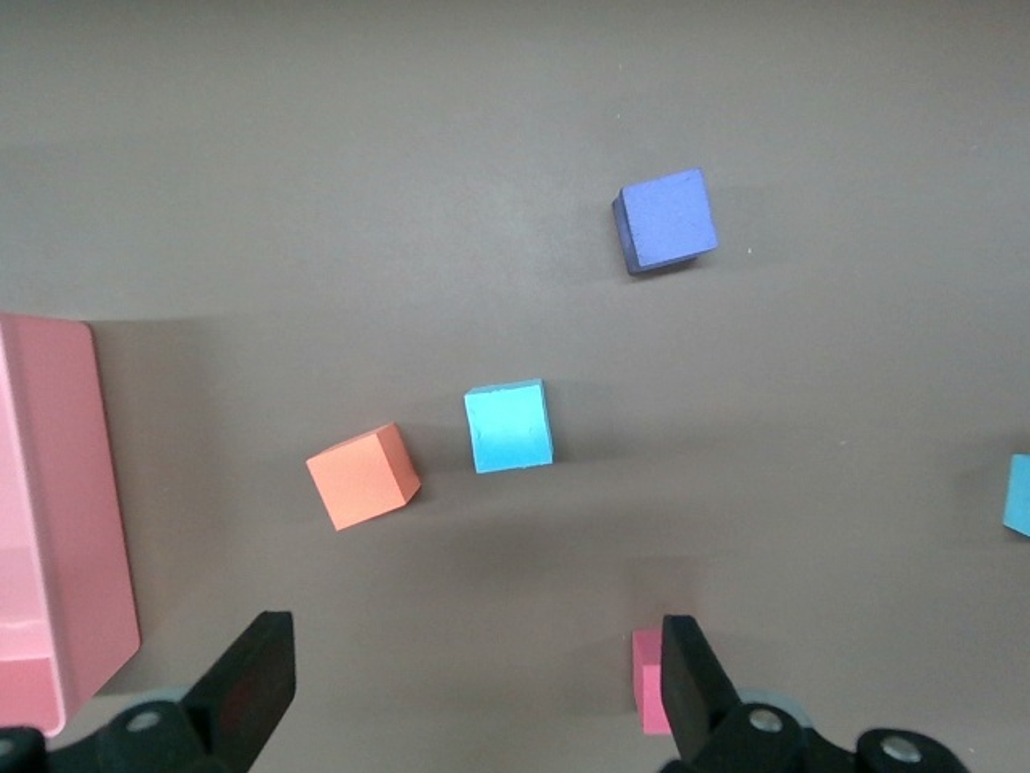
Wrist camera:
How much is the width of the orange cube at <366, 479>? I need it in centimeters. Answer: about 7.5 cm
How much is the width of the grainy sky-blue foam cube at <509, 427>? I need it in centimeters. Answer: about 5.8 cm
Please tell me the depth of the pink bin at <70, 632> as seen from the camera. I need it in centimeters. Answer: about 47.1 cm
